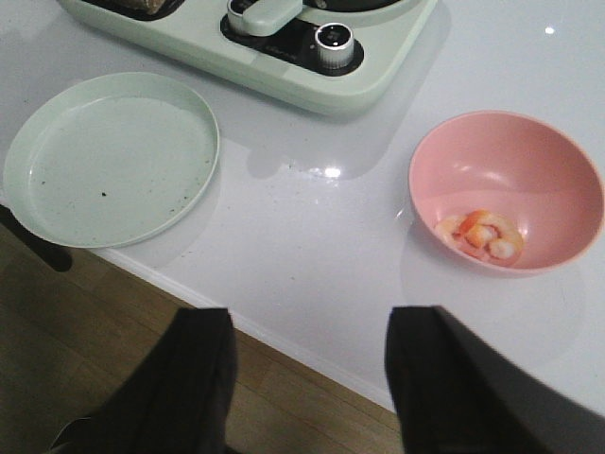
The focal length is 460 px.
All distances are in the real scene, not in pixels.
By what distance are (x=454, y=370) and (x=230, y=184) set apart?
33.7 centimetres

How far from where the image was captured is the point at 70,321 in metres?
1.172

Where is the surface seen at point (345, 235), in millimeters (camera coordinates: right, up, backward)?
(38, -16, -382)

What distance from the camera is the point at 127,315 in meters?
1.172

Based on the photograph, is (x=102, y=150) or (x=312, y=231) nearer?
(x=312, y=231)

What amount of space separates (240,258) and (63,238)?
0.145 m

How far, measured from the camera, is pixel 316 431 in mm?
1009

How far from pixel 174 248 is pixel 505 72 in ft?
1.166

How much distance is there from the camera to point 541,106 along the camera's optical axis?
0.438 meters

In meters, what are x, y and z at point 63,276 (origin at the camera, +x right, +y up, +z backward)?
(-0.620, -0.159, -1.231)

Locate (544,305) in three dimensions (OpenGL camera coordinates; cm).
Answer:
(18.1, -6.6, -34.7)

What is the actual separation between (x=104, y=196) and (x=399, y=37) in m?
0.288

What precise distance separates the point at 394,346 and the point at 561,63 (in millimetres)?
466

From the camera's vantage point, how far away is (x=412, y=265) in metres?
0.367

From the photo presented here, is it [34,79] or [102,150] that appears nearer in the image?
[102,150]

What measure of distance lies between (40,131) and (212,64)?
0.560 ft

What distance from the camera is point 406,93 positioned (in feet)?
1.477

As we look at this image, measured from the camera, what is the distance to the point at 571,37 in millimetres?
480

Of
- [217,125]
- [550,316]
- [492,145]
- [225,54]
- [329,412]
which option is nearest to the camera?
[550,316]

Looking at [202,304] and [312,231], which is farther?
[312,231]

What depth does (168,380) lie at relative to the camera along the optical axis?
0.087m

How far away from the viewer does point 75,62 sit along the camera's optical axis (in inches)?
19.32

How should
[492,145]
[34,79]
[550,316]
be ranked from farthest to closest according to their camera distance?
1. [34,79]
2. [492,145]
3. [550,316]
